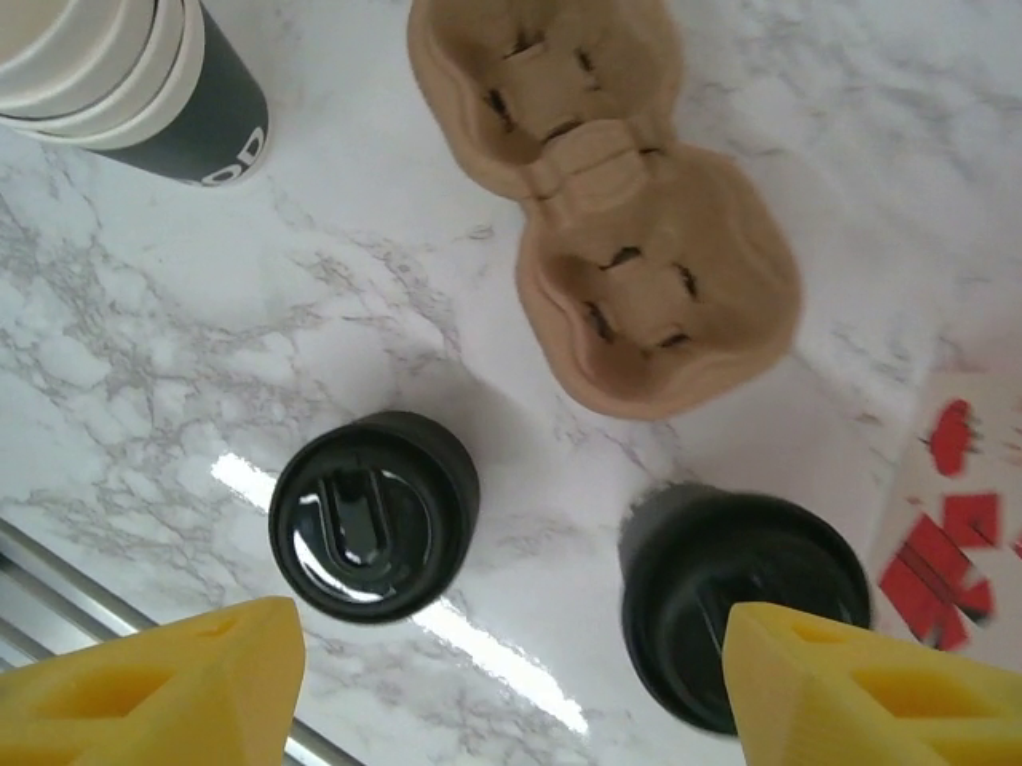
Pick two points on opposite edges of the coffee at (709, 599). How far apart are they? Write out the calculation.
Physical size ≈ 8.2 cm
Endpoints: (632, 663), (813, 515)
Size in the image = √((813 - 632)² + (663 - 515)²) = 234 px
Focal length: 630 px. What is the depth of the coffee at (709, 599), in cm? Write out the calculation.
Distance from the camera = focal length × physical size / size in the image = 630 × 8.2 / 234 = 22.1 cm
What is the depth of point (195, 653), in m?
0.073
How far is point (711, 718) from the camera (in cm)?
21.5
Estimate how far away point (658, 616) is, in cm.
21.3
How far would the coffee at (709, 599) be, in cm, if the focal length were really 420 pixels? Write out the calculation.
Distance from the camera = focal length × physical size / size in the image = 420 × 8.2 / 234 = 14.7 cm
